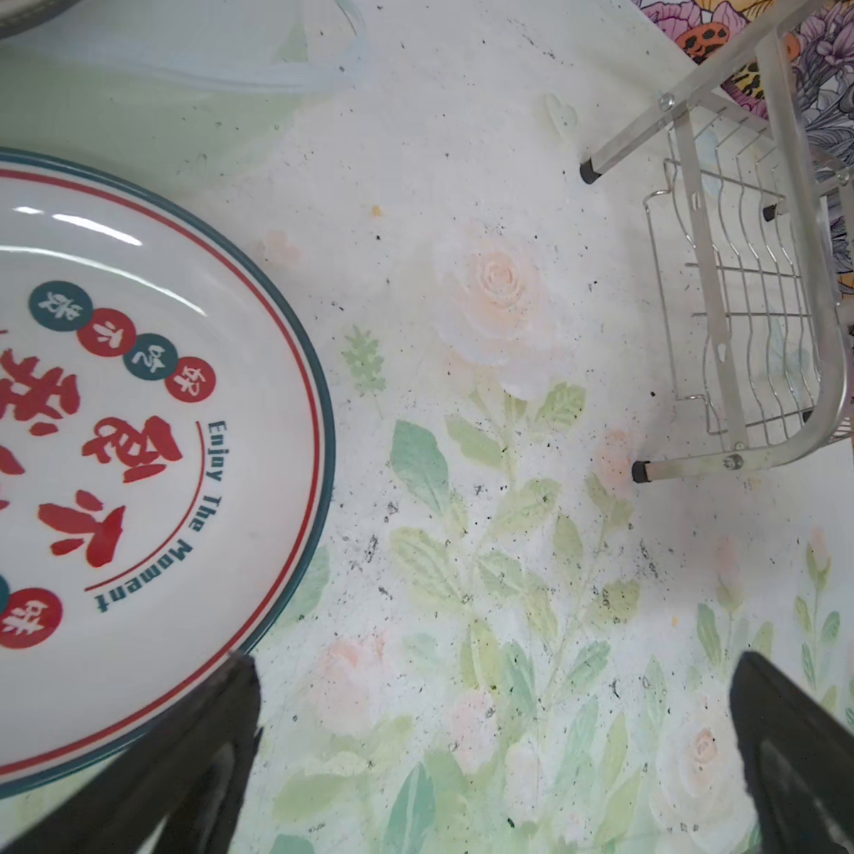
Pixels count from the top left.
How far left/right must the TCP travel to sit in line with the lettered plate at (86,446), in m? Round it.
Left: 0.15 m.
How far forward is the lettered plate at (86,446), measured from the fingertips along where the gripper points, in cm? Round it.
10 cm.
